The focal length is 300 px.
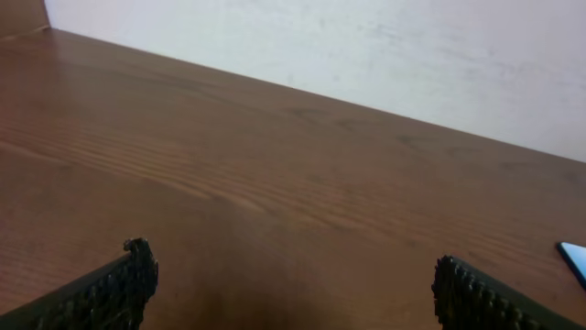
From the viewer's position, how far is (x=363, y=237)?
0.327m

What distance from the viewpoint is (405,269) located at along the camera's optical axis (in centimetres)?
30.5

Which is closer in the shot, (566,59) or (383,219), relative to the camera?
(383,219)

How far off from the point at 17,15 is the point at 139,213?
0.521 m

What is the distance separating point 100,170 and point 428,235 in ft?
1.248

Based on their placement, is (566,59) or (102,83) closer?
(102,83)

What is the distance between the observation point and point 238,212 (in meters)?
0.319

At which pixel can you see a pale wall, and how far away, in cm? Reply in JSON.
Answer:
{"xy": [367, 46], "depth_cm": 54.4}

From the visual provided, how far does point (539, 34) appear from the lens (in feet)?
1.648

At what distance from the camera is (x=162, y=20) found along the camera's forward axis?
1.828 ft

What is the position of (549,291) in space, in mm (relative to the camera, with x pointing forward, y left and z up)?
(322, -279, -138)

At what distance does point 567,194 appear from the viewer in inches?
19.85

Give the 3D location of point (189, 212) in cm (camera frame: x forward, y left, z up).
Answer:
(30.4, 10.7, -4.8)

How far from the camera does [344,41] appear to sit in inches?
21.41

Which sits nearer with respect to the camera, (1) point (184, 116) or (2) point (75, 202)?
(2) point (75, 202)

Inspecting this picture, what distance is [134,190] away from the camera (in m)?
0.311

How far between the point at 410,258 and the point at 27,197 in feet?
1.264

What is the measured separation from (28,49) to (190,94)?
292mm
